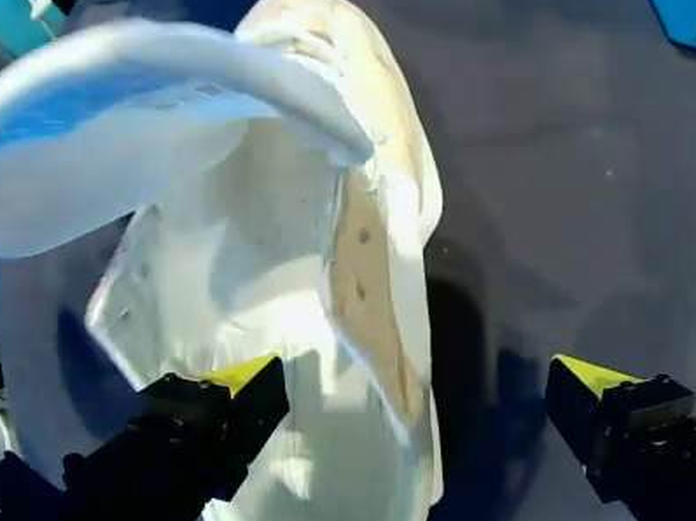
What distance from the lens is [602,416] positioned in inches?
2.59

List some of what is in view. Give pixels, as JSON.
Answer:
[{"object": "shoe", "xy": [343, 324]}]

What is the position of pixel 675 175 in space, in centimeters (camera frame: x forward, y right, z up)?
(15.8, 20.2, 5.0)

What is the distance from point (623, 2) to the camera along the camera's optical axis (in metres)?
0.173

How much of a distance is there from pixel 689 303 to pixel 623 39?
19.2 centimetres

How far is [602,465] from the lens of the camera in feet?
0.204

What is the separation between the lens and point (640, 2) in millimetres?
169

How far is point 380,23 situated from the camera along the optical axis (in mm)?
204

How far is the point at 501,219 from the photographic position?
0.178 metres

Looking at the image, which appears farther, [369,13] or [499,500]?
[369,13]

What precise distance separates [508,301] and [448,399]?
0.059 meters

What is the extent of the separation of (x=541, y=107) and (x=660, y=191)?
9.3 centimetres

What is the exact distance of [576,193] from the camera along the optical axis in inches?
6.74

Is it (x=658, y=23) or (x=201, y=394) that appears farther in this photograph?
(x=658, y=23)

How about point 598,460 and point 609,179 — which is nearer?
point 598,460

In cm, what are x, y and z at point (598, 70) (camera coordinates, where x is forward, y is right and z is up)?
(17.4, 15.8, 12.3)

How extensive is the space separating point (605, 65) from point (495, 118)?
9.7 centimetres

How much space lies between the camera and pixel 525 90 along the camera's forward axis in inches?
7.18
